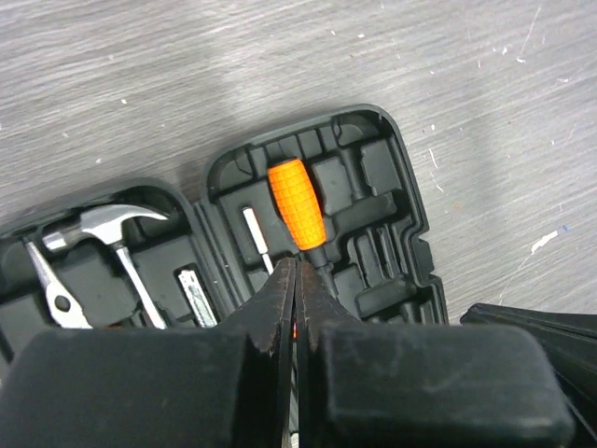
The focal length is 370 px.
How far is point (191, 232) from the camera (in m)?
0.239
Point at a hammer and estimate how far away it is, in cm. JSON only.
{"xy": [100, 223], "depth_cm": 22.8}
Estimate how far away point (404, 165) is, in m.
0.263
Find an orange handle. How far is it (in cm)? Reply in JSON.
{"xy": [293, 190], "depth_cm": 24.7}
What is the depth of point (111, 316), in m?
0.240
